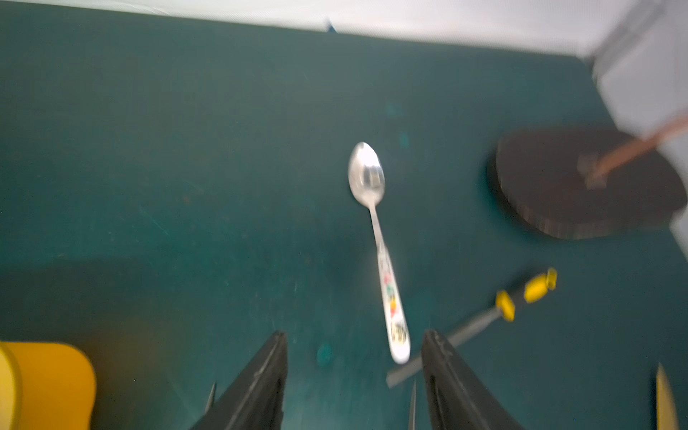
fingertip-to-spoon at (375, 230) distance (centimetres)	15.6
